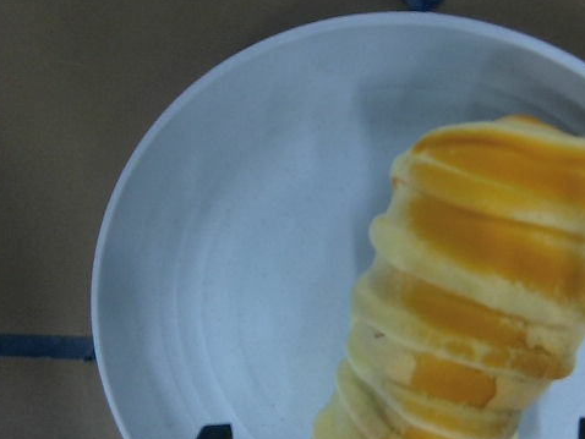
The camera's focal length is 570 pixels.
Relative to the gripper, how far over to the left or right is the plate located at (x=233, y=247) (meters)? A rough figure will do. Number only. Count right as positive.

-0.06

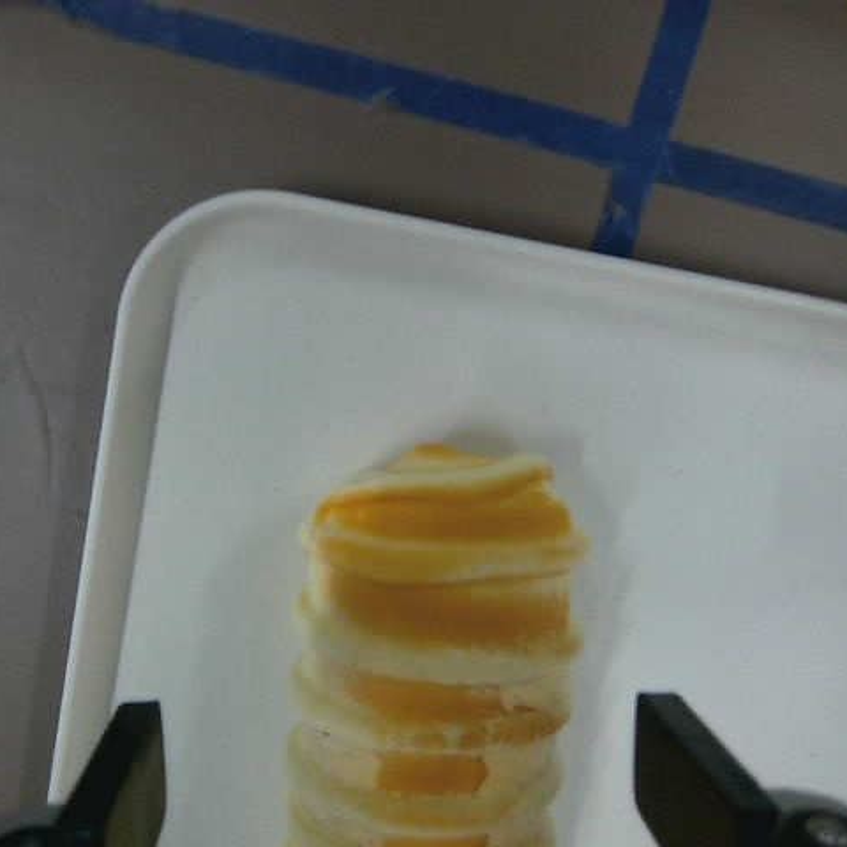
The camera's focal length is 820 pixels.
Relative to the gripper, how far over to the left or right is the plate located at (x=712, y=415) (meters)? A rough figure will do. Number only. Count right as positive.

0.08

